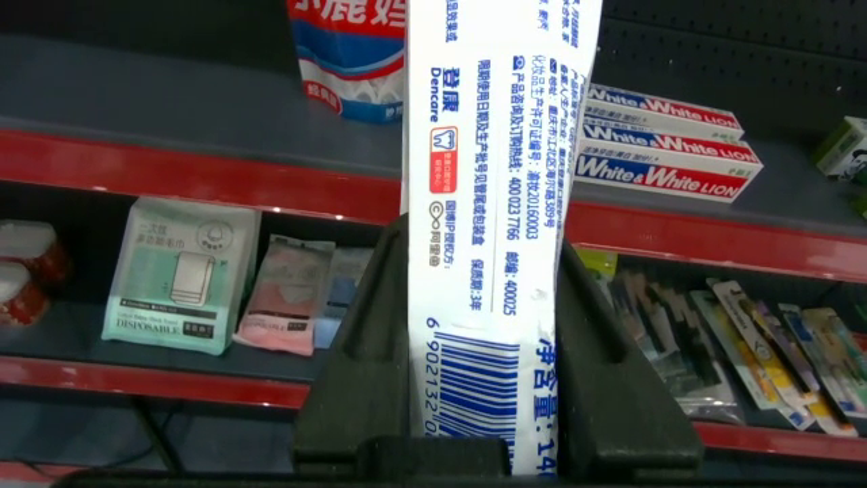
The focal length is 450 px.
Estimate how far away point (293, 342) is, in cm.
68.5
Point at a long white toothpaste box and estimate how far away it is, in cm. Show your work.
Position in the image: (640, 157)
Endpoints: (664, 192), (674, 135)
Size in pixels = √((674 − 664)² + (192 − 135)²) = 58 px
Real size ≈ 4.9 cm
Depth = focal length × real size ÷ size in pixels = 450 × 4.9 ÷ 58 = 38.0 cm
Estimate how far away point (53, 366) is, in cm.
65.1
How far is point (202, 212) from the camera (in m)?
0.69
